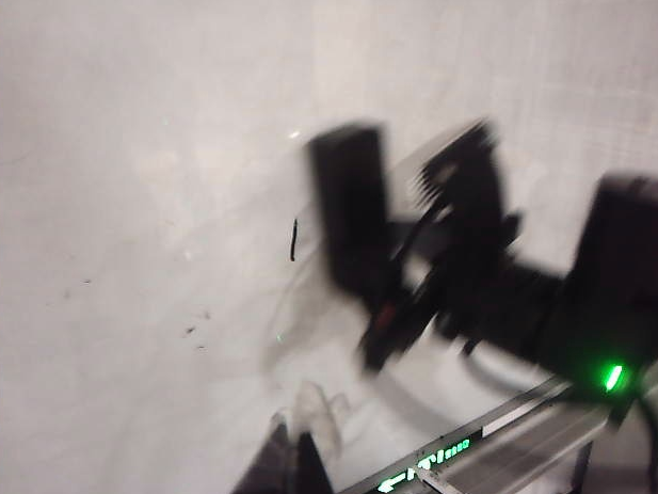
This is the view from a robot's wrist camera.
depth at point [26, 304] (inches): 11
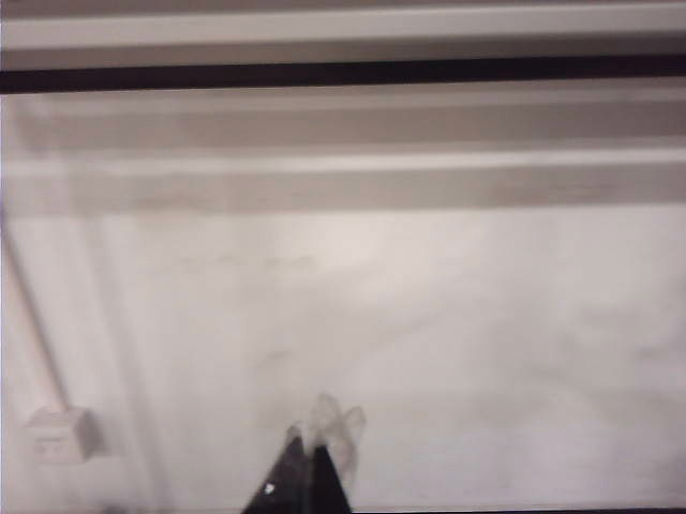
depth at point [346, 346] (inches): 21
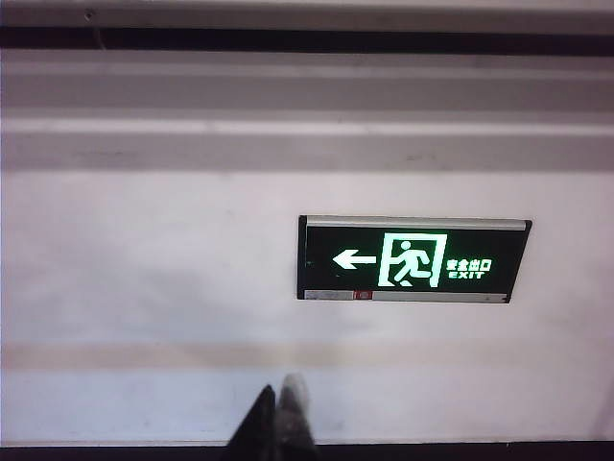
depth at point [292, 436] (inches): 3
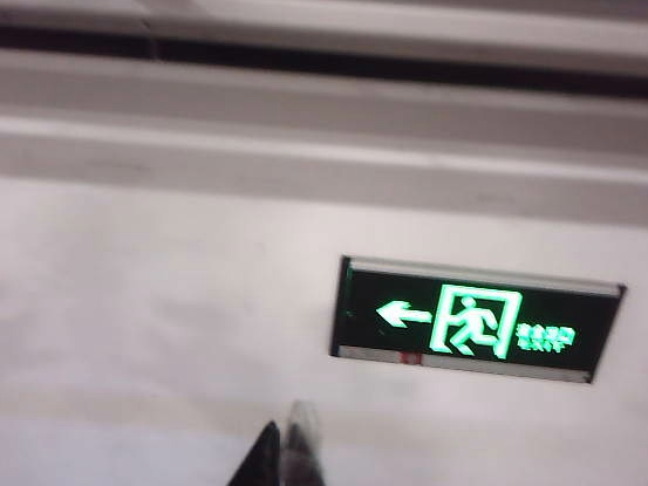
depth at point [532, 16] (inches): 11
